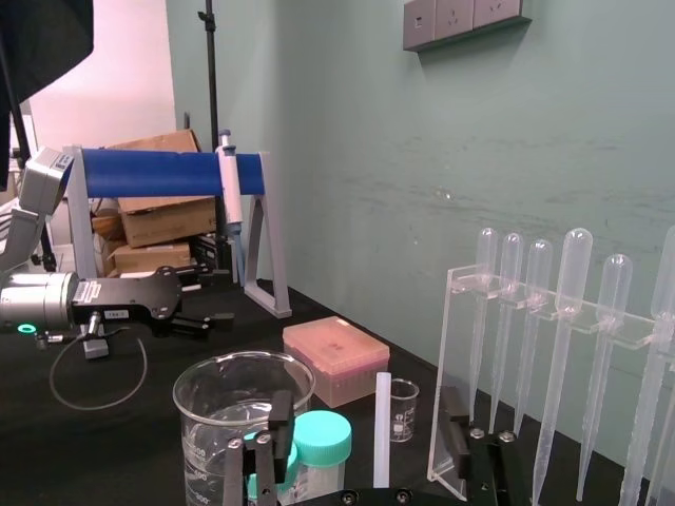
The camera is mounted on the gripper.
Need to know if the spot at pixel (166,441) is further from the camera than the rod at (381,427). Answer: Yes
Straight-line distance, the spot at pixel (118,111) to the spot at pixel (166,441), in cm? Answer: 244.9
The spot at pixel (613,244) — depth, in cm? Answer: 59.8
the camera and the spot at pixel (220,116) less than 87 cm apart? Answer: No
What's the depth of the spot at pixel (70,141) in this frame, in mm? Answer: 2248
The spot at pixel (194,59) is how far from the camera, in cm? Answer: 209.5
